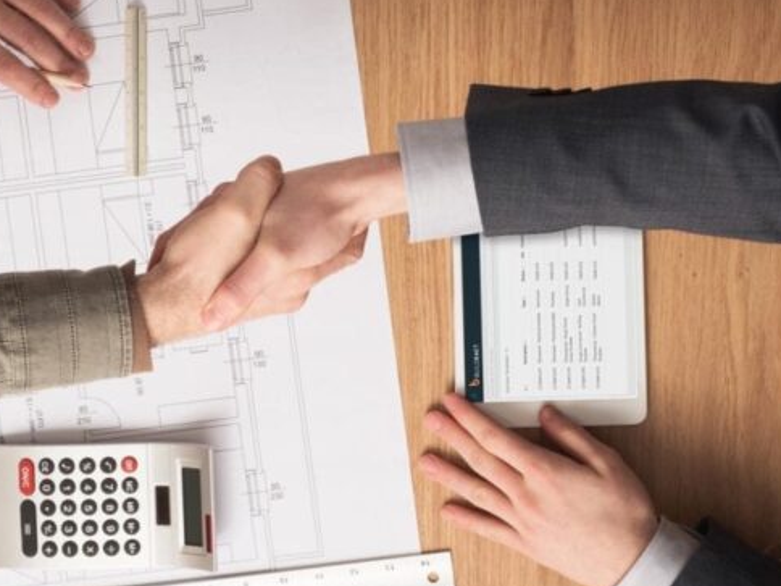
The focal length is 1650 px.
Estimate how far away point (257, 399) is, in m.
1.223
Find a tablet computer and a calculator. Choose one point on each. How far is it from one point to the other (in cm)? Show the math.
Tablet computer: pixel (552, 325), depth ~ 121.4 cm
Calculator: pixel (100, 506), depth ~ 120.9 cm
Difference across the image ~ 35.7 cm
Depth difference = 121.4 - 120.9 = 0.5 cm
Total distance = sqrt(difference across the image**2 + depth difference**2) = sqrt(35.7**2 + 0.5**2) = 35.7 cm
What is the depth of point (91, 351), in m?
1.096
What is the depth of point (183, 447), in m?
1.200
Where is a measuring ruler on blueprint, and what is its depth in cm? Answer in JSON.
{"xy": [136, 91], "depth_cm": 121.4}
